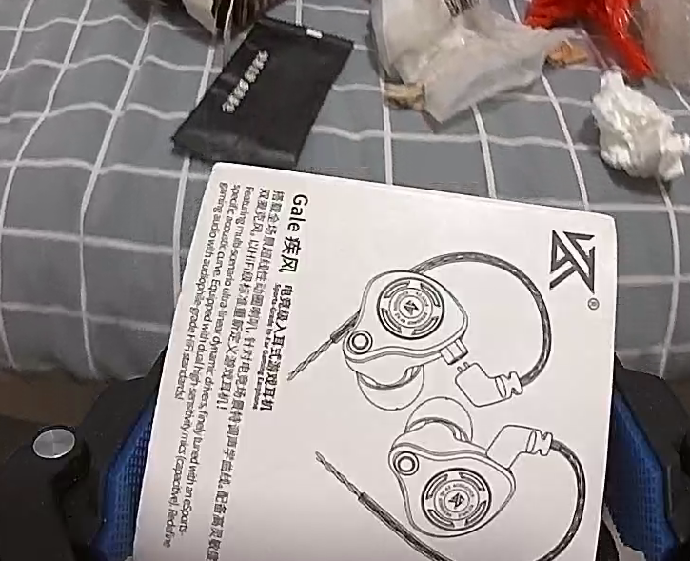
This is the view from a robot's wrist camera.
Estimate how far from the lens the spot at pixel (26, 500) is.
~6.6 cm
Estimate how far from the lens the white box at (387, 404) is.
~8.4 cm
Estimate how far from the lens the spot at pixel (163, 338) is.
~26.5 cm
Estimate how far from the lens the cloudy plastic sleeve at (668, 4) is.
~29.8 cm
Estimate how far from the lens the spot at pixel (301, 53) is.
~31.3 cm
Estimate how far from the lens the spot at pixel (625, 345) is.
~26.9 cm
Can you see whether the spot at pixel (365, 228) or the spot at pixel (184, 172) is farther from the camera?
the spot at pixel (184, 172)
Now find how far the cloudy plastic sleeve at (668, 4) is from the white box at (387, 404).
~34.7 cm
